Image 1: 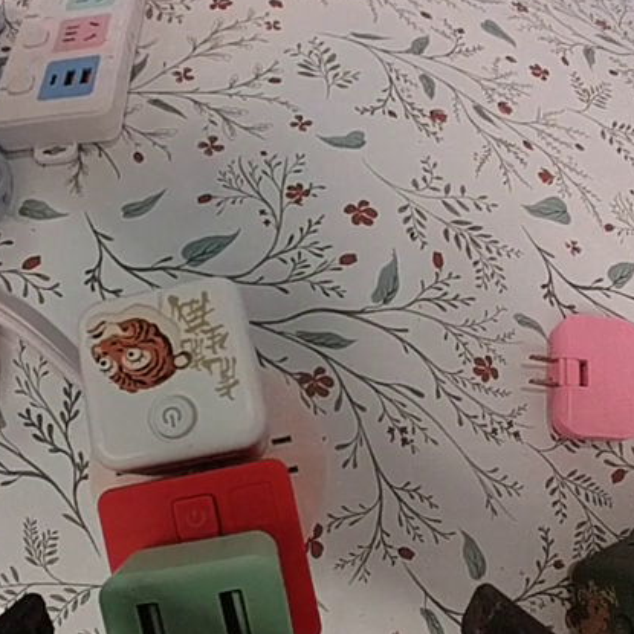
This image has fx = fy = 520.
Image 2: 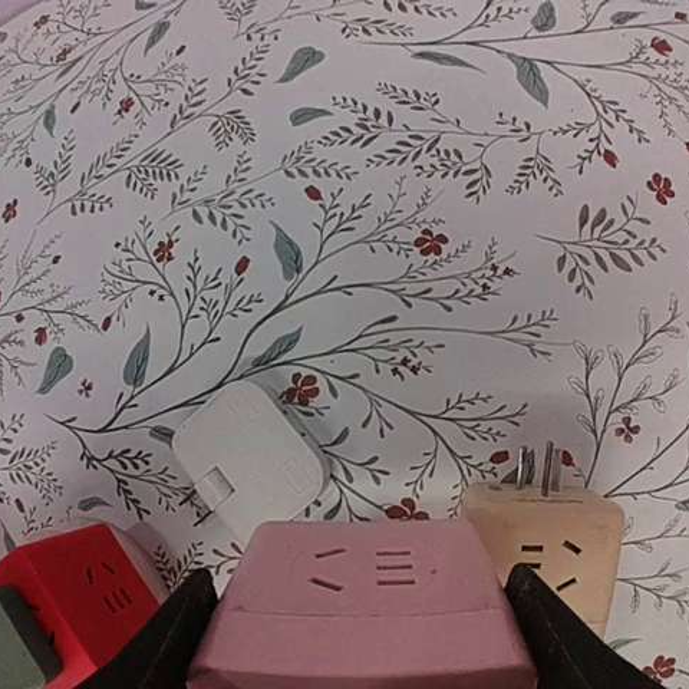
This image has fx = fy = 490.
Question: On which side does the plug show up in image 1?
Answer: left

